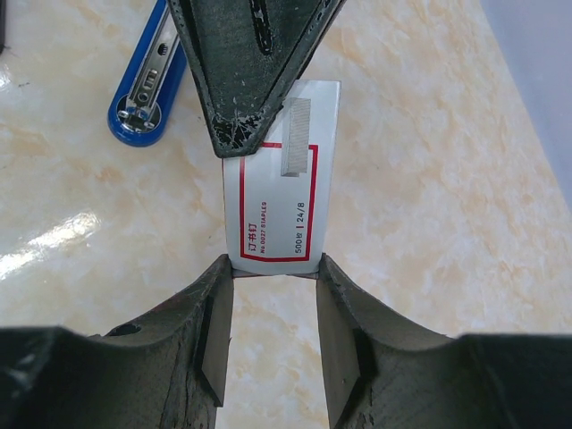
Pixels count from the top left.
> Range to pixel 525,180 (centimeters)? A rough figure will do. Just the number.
45
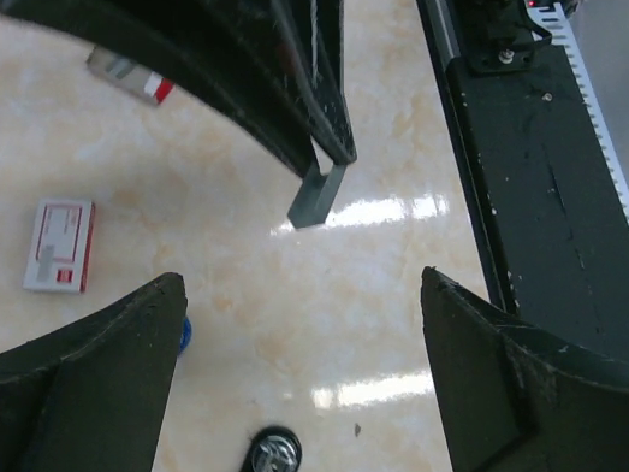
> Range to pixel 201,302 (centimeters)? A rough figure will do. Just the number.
35
